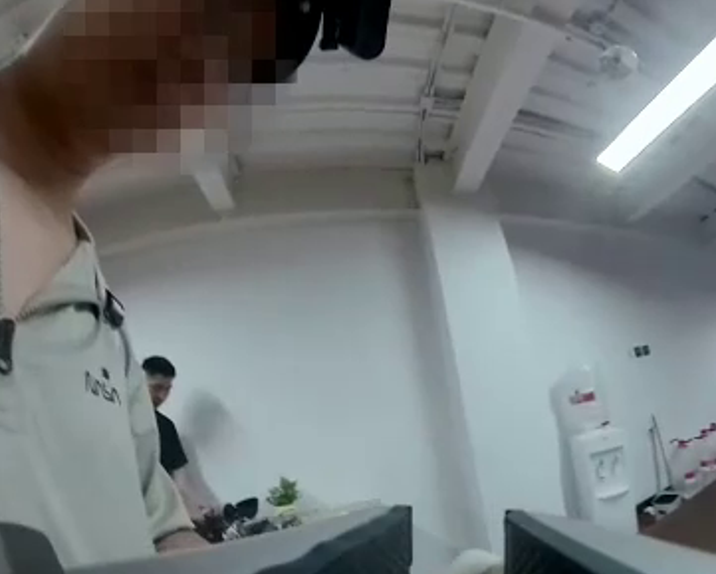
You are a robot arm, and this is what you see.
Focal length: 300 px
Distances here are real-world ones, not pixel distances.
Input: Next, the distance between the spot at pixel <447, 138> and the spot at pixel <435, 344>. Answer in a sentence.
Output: Measured point to point, the spot at pixel <447, 138> and the spot at pixel <435, 344> are 140 centimeters apart.
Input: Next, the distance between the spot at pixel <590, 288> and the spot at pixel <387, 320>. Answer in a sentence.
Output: Measured point to point, the spot at pixel <590, 288> and the spot at pixel <387, 320> are 163 centimeters apart.
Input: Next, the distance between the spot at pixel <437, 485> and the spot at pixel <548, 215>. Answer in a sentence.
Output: Measured point to point, the spot at pixel <437, 485> and the spot at pixel <548, 215> are 216 centimeters apart.
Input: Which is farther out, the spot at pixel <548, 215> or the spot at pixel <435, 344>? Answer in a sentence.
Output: In terms of distance to the camera, between the spot at pixel <548, 215> and the spot at pixel <435, 344> the larger belongs to the spot at pixel <548, 215>.
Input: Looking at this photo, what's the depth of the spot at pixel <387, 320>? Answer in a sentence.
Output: The scene depth at the spot at pixel <387, 320> is 185 centimeters.
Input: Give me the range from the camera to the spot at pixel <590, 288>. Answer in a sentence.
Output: The camera is separated from the spot at pixel <590, 288> by 191 centimeters.
